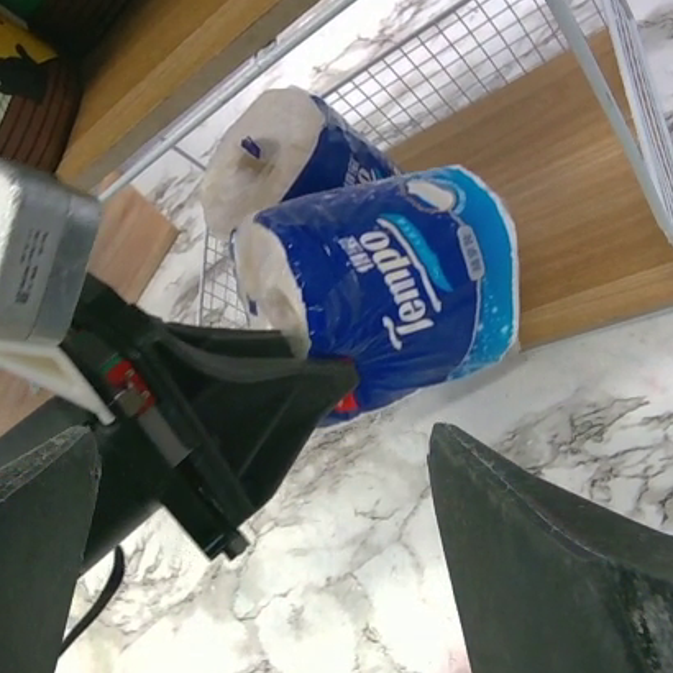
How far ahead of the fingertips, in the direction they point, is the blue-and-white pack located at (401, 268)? I'd say 125 millimetres.
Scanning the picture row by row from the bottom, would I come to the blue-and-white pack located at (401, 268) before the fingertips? No.
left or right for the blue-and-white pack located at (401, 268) My answer: right.
